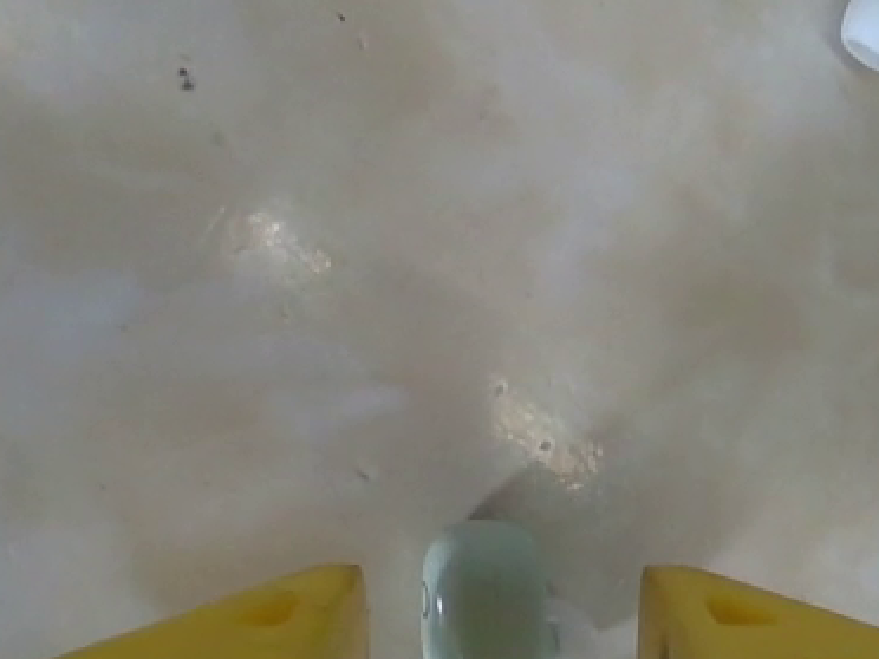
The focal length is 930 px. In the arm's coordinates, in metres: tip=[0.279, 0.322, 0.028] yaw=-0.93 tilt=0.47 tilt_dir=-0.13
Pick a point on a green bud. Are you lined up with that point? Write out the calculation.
Green bud: pixel (487, 612)
Spot straight below the gripper: (469, 563)
Gap right in the picture ≈ 0.001 m
Gap up in the picture ≈ -0.005 m
Picture right, in the arm's axes = (cos(yaw), sin(yaw)) = (cos(-0.93), sin(-0.93)) = (0.598, -0.802)
Picture up, in the arm's axes = (-sin(yaw), cos(yaw)) = (0.802, 0.598)
Move = gap right × picture right + gap up × picture up = 0.001 × (0.598, -0.802) + (-0.005) × (0.802, 0.598) = (-0.003, -0.004) m
Goal = tip + move = (0.279, 0.322) + (-0.003, -0.004) = (0.276, 0.318) m
Length of the move = √((-0.003)² + (-0.004)²) = 0.005 m
Lined up (within 0.02 m)? 0.005 < 0.02, so yes
